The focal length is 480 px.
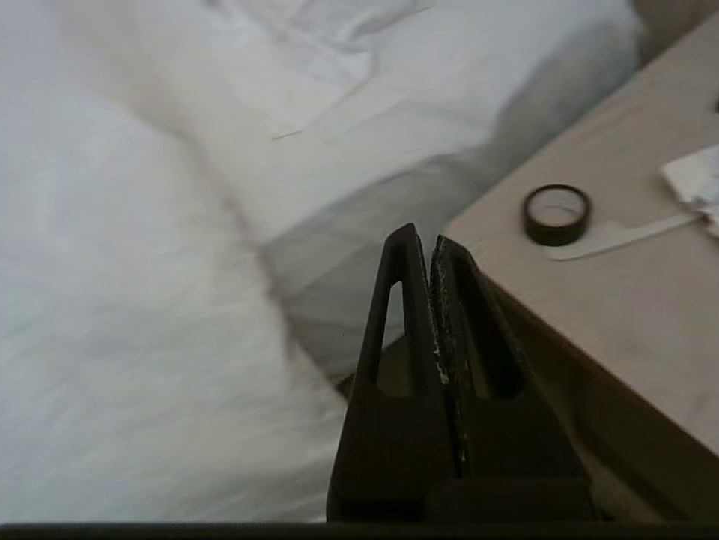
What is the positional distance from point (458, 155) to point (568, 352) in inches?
7.82

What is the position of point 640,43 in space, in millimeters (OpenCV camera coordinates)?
(318, -256, 518)

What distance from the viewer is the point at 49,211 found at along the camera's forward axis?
0.321 m

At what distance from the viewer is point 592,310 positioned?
1.195 ft

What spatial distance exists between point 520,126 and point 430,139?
106 mm

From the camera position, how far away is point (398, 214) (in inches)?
17.19

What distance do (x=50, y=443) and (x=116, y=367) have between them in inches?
2.02

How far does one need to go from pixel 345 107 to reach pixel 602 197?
246mm

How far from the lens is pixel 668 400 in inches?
12.72

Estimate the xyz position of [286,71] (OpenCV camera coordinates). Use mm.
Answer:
(-66, -183, 450)

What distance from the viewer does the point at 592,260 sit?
38.5 centimetres

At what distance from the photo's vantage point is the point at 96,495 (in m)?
0.293

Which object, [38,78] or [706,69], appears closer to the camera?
[38,78]

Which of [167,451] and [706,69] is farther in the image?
[706,69]

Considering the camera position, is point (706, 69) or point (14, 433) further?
point (706, 69)

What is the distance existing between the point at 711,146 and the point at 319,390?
42.0cm

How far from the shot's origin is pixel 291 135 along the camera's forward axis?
0.440 metres

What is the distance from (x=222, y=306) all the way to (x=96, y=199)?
10.7cm

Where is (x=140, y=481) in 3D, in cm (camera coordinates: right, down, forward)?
(-13.3, 12.9, 30.2)

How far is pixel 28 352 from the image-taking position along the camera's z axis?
294 millimetres

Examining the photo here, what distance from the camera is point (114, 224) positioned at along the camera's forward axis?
327 mm
